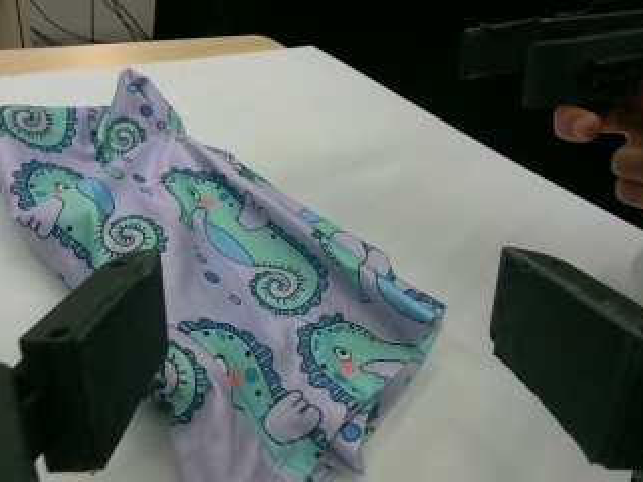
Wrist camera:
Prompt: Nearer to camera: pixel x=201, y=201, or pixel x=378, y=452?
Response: pixel x=378, y=452

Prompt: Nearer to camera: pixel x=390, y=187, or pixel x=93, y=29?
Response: pixel x=390, y=187

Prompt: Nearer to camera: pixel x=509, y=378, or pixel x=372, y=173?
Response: pixel x=509, y=378

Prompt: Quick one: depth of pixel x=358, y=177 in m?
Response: 0.385 m

